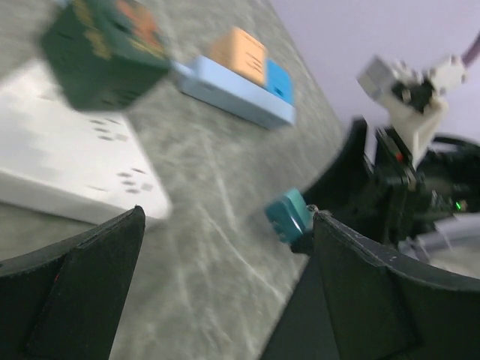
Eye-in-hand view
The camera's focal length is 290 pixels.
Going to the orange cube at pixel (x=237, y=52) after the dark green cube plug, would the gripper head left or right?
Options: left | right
right
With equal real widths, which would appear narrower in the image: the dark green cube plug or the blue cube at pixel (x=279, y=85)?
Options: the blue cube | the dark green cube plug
the blue cube
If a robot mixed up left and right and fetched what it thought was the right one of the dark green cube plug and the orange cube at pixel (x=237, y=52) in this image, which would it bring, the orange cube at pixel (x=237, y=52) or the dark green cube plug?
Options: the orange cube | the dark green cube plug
the dark green cube plug
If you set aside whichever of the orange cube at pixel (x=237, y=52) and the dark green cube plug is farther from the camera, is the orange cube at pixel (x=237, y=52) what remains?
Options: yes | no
no
